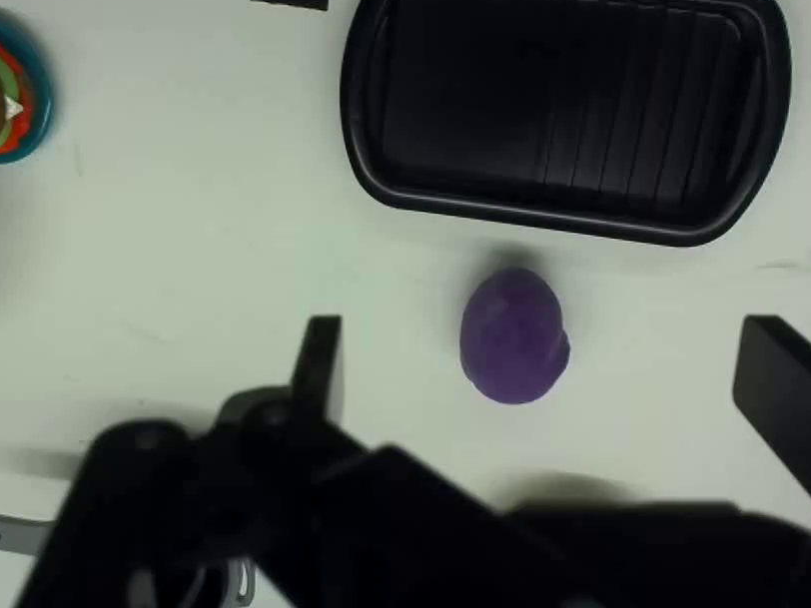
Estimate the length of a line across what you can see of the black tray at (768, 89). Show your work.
True size ≈ 26.4 cm
Opposite edges: (341, 71), (785, 122)
Size in pixels = sqrt((785 - 341)^2 + (122 - 71)^2) = 447 px
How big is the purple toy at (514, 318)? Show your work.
True size ≈ 8.5 cm
Opposite edges: (514, 269), (514, 403)
Size in pixels = 403 - 269 = 134 px
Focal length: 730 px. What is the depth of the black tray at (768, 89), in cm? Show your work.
Distance = focal length * true size / size in pixels = 730 * 26.4 / 447 = 43.1 cm
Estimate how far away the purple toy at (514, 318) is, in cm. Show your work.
Distance = focal length * true size / size in pixels = 730 * 8.5 / 134 = 46.3 cm
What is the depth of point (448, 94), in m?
0.461
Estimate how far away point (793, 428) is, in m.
0.136
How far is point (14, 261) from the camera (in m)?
0.538
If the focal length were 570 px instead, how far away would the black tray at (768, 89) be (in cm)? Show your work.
Distance = focal length * true size / size in pixels = 570 * 26.4 / 447 = 33.7 cm
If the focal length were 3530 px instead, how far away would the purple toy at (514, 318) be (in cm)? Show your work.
Distance = focal length * true size / size in pixels = 3530 * 8.5 / 134 = 223.9 cm
